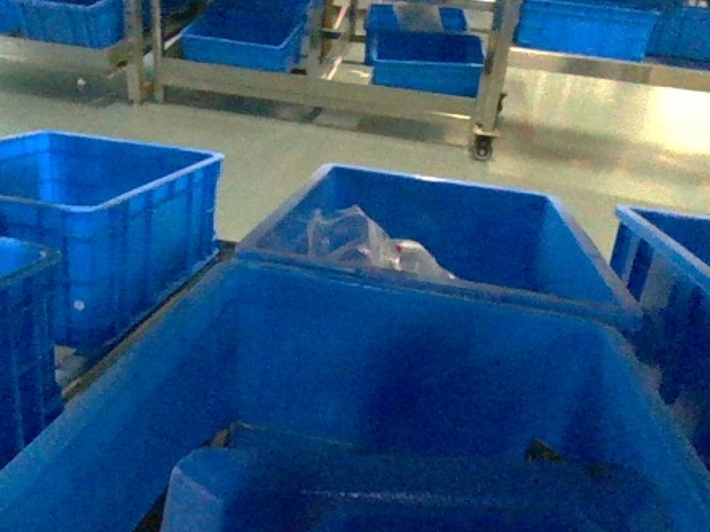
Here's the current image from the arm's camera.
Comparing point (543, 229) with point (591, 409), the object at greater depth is point (543, 229).
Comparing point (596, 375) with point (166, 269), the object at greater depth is point (166, 269).
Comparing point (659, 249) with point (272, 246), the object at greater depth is point (659, 249).
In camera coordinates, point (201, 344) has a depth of 468 millimeters.
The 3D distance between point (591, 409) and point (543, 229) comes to 483 millimeters.
